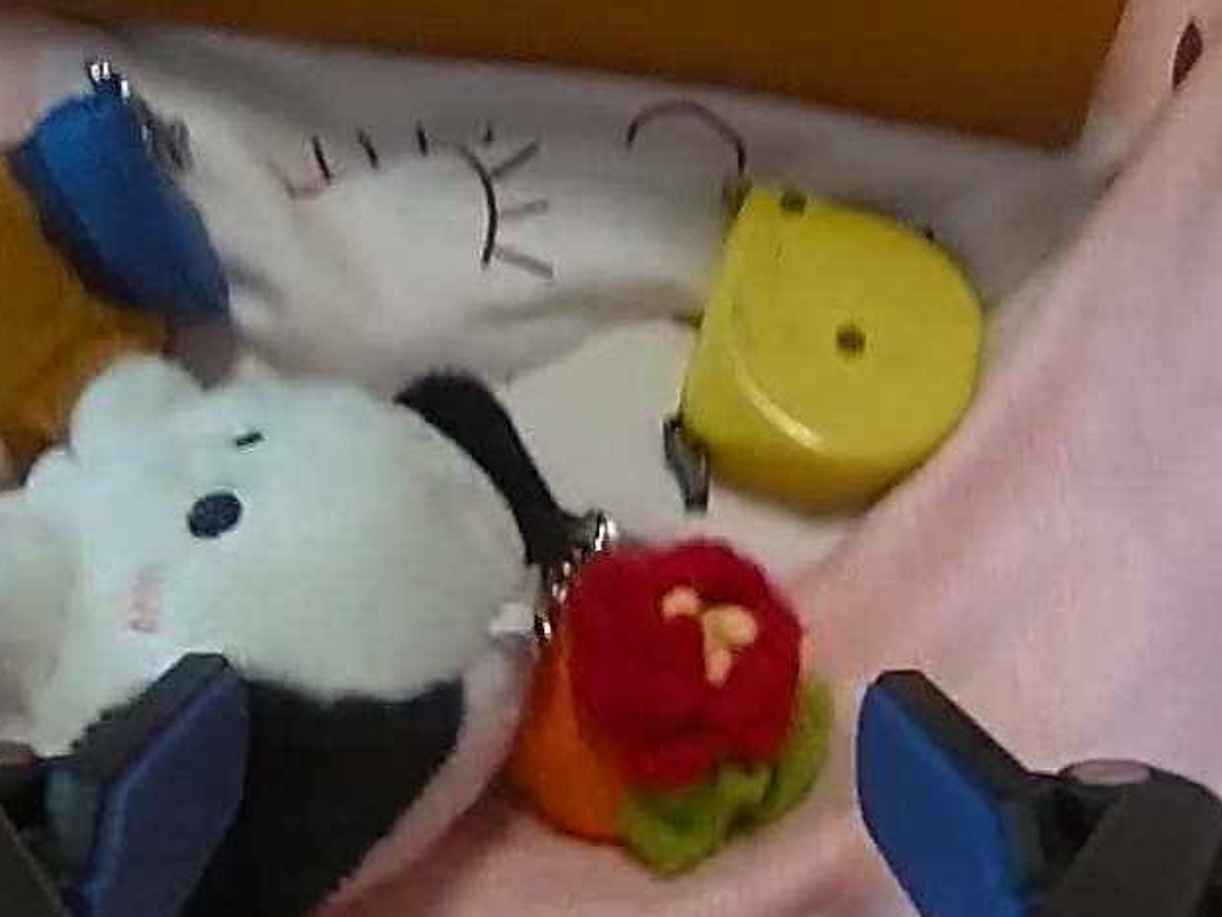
**Question:** Between saying the yellow tape measure is on the photo's right and saying it is on the photo's left, which is the mistake, the first or the second?
**Answer:** the second

**Question:** If you scatter-plot the objects' pixel coordinates on matplotlib's default y-up axes without inverting them, which of the red knitted flower at (682, 657) or the yellow tape measure is plotted higher?
**Answer:** the red knitted flower

**Question:** If you rotated this photo by 180 degrees, would the yellow tape measure be the lower of the two, compared with the red knitted flower at (682, 657)?
**Answer:** yes

**Question:** To tow the yellow tape measure closer to the centre of the photo, which side of it should the rope be tied to, left or right?
**Answer:** left

